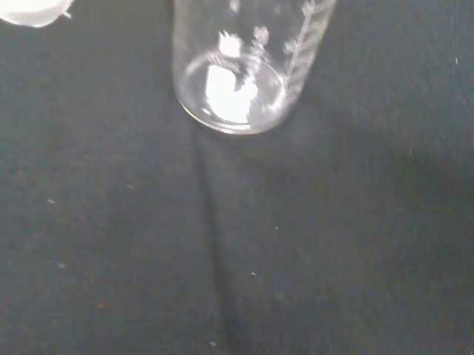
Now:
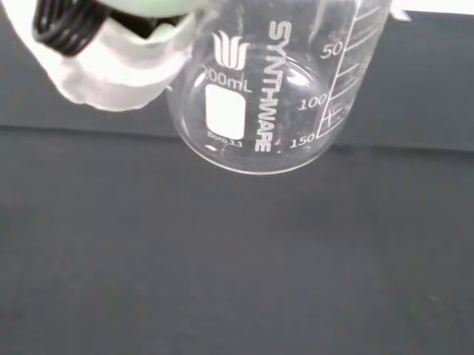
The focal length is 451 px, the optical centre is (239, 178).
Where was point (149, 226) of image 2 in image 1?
out of view
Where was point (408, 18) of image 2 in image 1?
out of view
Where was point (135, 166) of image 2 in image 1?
out of view
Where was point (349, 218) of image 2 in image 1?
out of view
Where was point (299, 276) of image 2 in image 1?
[44, 41]
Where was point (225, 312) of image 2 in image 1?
out of view
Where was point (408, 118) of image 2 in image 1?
out of view
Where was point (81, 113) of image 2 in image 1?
out of view
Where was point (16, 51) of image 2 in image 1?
out of view
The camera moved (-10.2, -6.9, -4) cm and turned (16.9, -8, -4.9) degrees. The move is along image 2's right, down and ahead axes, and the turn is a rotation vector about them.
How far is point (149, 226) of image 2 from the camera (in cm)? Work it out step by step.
Match in image 1: out of view, so can't triangulate
Estimated depth ≈ 31.4 cm
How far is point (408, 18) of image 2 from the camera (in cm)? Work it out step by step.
Match in image 1: out of view, so can't triangulate
Estimated depth ≈ 64.9 cm
